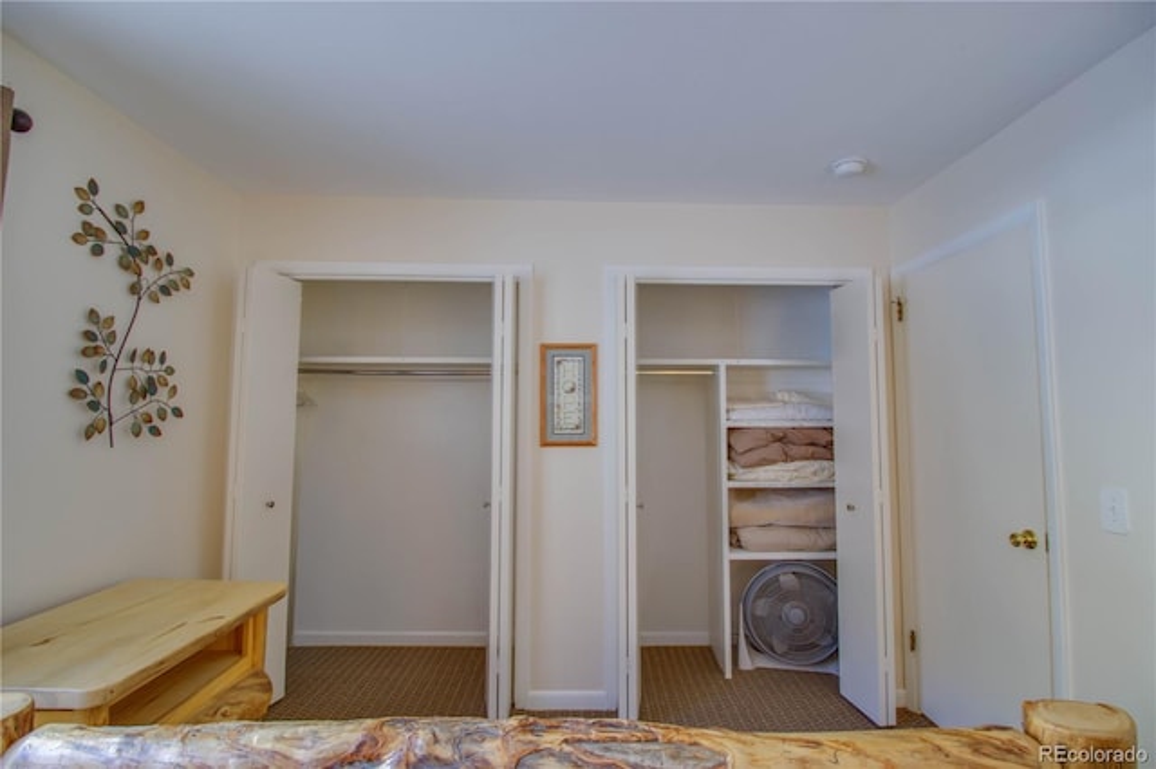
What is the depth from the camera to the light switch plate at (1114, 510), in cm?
154.7
